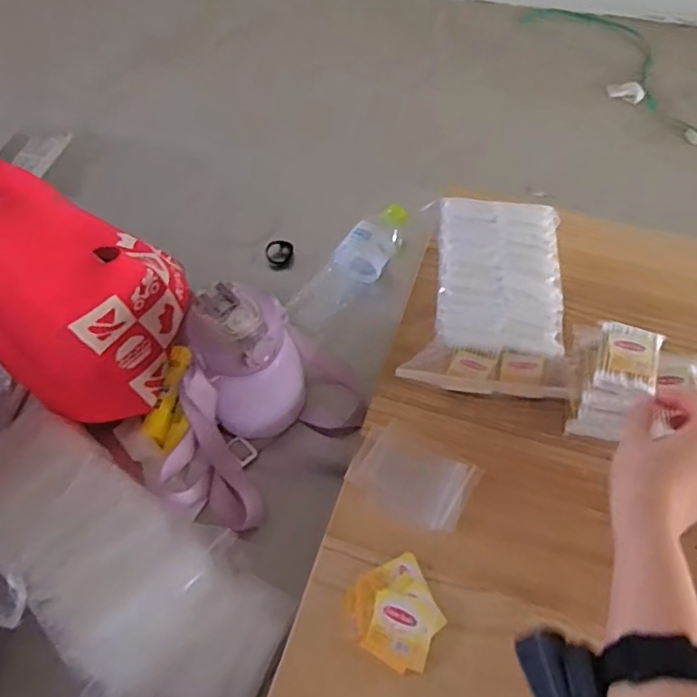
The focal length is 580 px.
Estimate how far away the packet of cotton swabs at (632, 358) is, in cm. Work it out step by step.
Edge pixels: (631, 326), (619, 393)
Real span ≈ 6.5 cm
Span in the image = √((631 - 619)² + (393 - 326)²) = 68 px
Distance = focal length × real span / span in the image = 580 × 6.5 / 68 = 55.4 cm
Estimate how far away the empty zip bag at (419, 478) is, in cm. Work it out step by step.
Edge pixels: (356, 453), (464, 508)
Real span ≈ 11.5 cm
Span in the image = √((464 - 356)² + (508 - 453)²) = 121 px
Distance = focal length × real span / span in the image = 580 × 11.5 / 121 = 55.1 cm
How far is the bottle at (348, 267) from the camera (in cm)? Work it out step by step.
Edge pixels: (404, 208), (301, 327)
Real span ≈ 20.0 cm
Span in the image = √((404 - 301)² + (327 - 208)²) = 157 px
Distance = focal length × real span / span in the image = 580 × 20.0 / 157 = 73.9 cm
